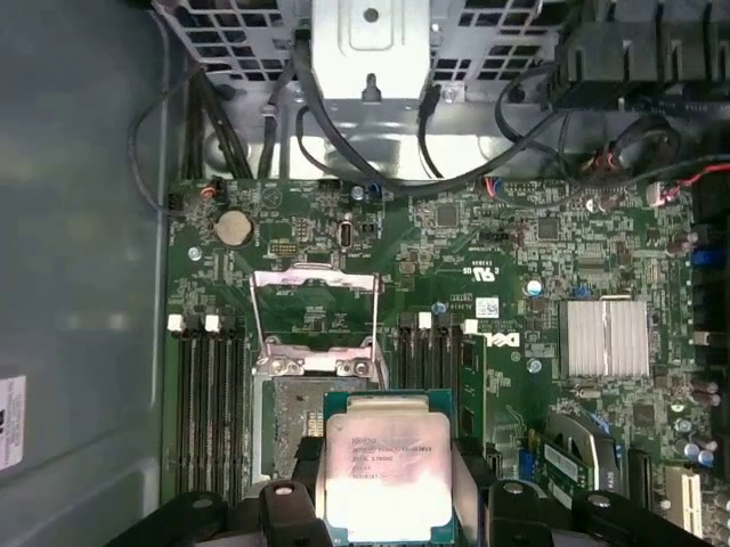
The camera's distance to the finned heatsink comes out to 25 centimetres.
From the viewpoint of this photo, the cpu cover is 21 centimetres away.
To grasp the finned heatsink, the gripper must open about 5 centimetres.
